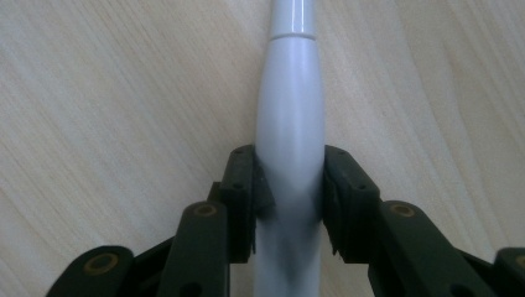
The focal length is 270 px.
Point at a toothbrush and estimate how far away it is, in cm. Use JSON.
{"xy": [290, 108], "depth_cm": 8.1}
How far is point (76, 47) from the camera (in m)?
0.107
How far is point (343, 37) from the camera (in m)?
0.110
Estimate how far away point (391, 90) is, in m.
0.114
